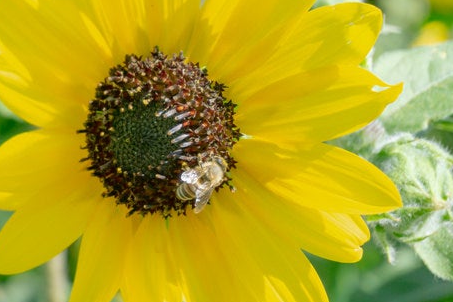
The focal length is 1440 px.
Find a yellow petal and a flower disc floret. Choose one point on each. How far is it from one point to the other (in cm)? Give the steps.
Yellow petal: pixel (319, 177), depth: about 30.2 cm
Flower disc floret: pixel (156, 131), depth: about 32.8 cm
Offset across the image: about 3.4 cm
Depth offset = 32.8 - 30.2 = 2.6 cm
Straight-line distance = sqrt(offset across the image^2 + depth offset^2) = sqrt(3.4^2 + 2.6^2) = 4.3 cm
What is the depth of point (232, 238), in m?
0.317
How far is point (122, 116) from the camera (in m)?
0.328
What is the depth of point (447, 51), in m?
0.322
